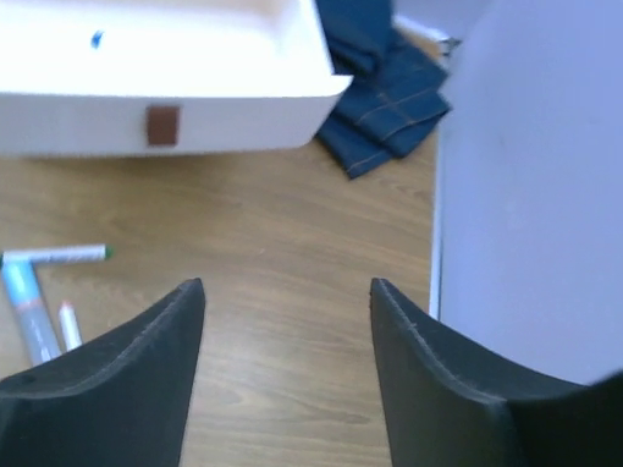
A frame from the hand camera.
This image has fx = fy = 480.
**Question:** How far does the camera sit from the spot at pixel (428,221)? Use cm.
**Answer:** 62.0 centimeters.

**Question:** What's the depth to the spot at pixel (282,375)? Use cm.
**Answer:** 48.0 centimeters.

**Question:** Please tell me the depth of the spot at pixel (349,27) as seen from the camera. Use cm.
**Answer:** 61.8 centimeters.

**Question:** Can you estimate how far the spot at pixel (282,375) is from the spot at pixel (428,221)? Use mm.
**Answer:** 276 millimeters.

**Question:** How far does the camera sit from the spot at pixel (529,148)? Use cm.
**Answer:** 56.4 centimeters.

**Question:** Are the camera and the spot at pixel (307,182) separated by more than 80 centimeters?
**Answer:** No.

